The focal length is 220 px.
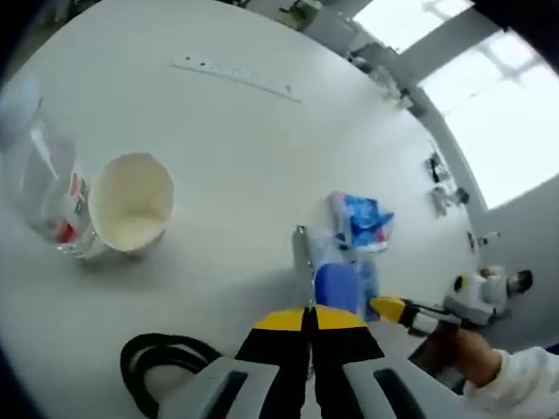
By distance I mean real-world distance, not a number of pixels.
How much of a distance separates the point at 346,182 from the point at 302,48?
58.1cm

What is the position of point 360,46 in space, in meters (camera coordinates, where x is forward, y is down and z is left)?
(1.999, -2.093, -0.941)

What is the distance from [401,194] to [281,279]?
1.451ft

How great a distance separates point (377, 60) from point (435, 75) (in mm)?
842

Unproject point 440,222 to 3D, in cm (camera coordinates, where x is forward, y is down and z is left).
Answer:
(64.9, 4.4, -60.4)

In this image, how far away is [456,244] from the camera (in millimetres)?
699

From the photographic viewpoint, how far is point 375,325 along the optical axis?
0.947 feet

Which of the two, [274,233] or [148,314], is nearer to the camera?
[148,314]

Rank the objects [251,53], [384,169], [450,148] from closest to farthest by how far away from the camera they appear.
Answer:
[251,53], [384,169], [450,148]

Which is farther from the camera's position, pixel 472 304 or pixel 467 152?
pixel 467 152

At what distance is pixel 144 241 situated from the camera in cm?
18.3

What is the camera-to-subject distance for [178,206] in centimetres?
21.8

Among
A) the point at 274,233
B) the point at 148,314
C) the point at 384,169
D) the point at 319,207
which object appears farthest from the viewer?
the point at 384,169

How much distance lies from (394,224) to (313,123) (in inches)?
11.15

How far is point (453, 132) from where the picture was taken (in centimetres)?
161.8

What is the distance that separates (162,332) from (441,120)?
2.65 m

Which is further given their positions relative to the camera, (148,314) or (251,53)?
(251,53)

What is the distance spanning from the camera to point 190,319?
0.18 meters

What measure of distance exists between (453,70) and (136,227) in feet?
9.68

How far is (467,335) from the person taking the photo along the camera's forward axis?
166 mm

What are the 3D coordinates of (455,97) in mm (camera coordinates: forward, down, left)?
(1534, -1282, -1885)

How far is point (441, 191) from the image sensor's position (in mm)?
690

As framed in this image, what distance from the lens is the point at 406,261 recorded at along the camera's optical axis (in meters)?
0.41
